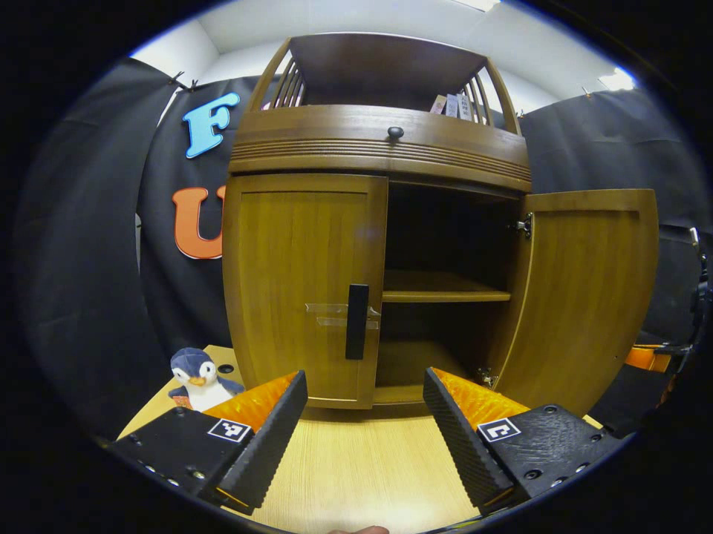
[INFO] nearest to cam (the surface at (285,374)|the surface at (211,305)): The surface at (285,374).
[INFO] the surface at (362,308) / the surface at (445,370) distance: 15.0 inches.
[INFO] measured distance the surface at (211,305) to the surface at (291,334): 23.3 inches.
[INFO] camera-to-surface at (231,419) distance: 2.9 inches.
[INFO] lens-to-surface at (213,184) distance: 28.6 inches.
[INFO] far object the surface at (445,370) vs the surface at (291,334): The surface at (445,370).
